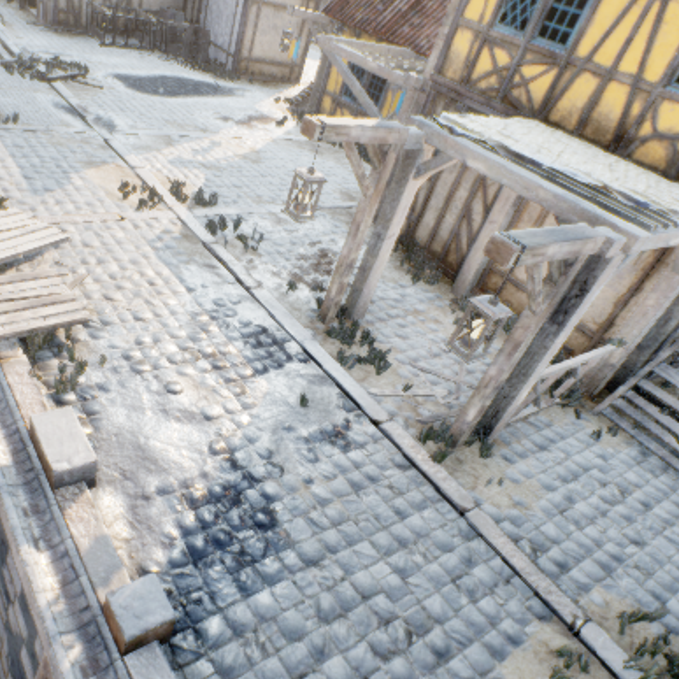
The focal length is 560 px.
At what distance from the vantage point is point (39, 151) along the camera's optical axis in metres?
10.6

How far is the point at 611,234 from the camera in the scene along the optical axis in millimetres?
5991

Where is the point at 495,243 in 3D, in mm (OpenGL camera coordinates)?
(1235, 787, -4924)

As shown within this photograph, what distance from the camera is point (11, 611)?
17.6ft

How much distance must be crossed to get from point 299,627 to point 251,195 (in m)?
9.22

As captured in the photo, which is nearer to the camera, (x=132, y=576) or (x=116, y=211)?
(x=132, y=576)

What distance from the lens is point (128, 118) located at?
1360cm

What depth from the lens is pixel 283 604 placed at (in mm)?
4827

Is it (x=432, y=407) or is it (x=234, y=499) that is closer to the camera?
(x=234, y=499)

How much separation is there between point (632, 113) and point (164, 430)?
25.7ft

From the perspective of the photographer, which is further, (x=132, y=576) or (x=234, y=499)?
(x=234, y=499)

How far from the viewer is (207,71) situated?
770 inches

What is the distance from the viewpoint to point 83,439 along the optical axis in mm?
4967

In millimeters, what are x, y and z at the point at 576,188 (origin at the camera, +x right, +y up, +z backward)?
(2571, 1677, -6851)

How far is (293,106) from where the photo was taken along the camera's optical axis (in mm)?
18450

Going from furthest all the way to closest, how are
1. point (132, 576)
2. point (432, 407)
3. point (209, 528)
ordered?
point (432, 407), point (209, 528), point (132, 576)

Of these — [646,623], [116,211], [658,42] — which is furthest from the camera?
[116,211]

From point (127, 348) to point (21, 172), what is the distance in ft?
17.4

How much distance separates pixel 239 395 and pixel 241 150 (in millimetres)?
9205

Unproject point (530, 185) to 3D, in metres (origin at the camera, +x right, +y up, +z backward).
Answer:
(2.02, 1.68, -6.62)

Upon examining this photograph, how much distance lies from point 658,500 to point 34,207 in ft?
33.2

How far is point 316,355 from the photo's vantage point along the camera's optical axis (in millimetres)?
7891

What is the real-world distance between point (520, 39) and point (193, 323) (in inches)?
275
